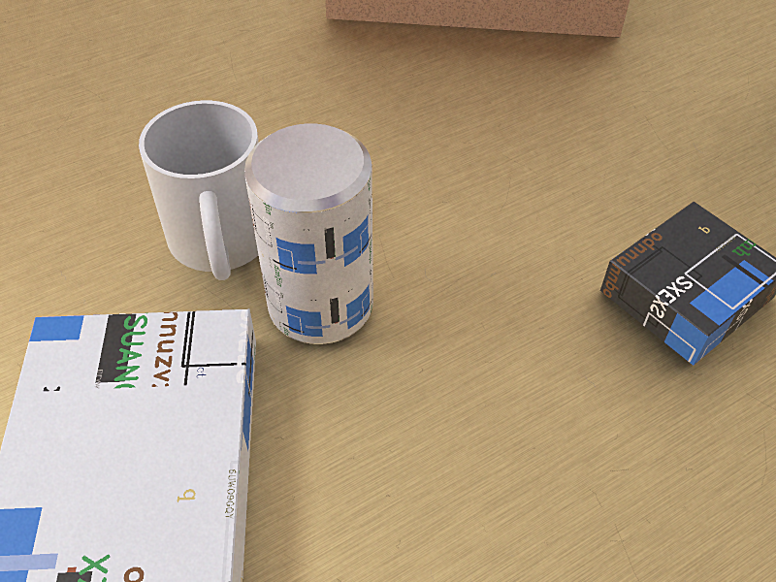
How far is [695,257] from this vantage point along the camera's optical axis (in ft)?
1.685

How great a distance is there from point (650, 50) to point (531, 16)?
103 mm

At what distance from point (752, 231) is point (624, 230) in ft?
0.286

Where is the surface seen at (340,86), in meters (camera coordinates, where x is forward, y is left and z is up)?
(0.665, 0.037, 0.162)

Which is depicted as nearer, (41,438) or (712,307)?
(41,438)

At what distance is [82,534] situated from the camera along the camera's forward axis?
1.304ft

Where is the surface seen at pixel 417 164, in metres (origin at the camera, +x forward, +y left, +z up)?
(0.609, -0.022, 0.092)

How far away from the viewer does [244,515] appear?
0.434 metres

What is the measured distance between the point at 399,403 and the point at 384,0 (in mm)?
379

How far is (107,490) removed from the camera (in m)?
0.412

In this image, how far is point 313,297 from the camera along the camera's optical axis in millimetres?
468

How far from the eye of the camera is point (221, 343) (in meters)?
0.467

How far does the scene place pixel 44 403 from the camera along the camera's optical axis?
443mm

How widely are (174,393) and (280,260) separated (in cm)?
9.1

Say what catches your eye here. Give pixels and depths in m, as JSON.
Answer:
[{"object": "mug", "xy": [189, 197], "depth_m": 0.491}]

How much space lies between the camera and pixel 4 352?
0.503 metres

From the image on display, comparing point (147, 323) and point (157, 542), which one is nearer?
point (157, 542)

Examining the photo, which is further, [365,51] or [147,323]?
[365,51]
